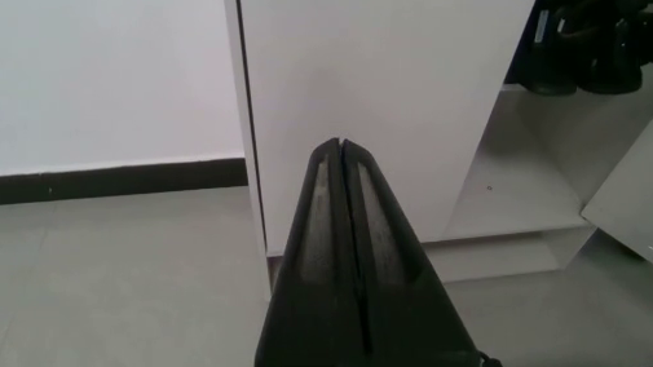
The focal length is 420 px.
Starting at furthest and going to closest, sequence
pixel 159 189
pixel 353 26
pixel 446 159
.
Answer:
pixel 159 189
pixel 446 159
pixel 353 26

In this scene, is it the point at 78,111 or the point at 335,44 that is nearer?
the point at 335,44

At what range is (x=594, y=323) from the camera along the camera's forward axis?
0.76m

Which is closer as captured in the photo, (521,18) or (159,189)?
(521,18)

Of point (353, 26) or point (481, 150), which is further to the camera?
point (481, 150)

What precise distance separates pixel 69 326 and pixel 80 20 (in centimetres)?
50.0

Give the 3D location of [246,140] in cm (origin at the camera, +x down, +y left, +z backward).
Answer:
(-4.6, 8.7, -44.6)

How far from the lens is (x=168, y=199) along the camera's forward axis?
0.85 meters

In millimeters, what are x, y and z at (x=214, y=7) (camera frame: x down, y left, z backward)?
(-271, 174, -628)

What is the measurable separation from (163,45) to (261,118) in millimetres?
337

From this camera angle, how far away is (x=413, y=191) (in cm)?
55.7

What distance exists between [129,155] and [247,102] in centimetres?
49.3

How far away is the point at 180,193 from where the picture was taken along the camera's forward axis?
0.86 metres

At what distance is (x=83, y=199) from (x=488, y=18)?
2.654 ft

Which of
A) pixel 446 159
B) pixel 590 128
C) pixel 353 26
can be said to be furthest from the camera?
pixel 590 128

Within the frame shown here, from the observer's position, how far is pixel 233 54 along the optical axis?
1.220 ft

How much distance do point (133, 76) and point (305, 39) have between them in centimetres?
43.9

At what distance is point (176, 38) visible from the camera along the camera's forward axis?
655 mm

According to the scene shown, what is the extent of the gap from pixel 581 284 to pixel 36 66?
3.388 ft

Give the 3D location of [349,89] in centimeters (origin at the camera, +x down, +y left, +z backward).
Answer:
(-9.5, -2.2, -42.7)

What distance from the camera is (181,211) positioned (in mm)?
834

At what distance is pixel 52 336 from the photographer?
676 mm

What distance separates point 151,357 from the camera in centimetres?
66.9
